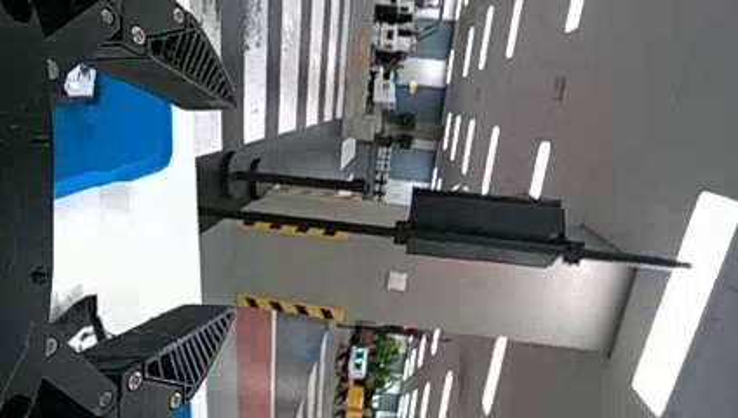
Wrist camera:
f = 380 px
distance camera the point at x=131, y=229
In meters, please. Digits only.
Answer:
0.50
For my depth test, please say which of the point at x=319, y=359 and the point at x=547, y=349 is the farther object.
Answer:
point at x=319, y=359
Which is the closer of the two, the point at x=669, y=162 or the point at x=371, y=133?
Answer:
point at x=669, y=162
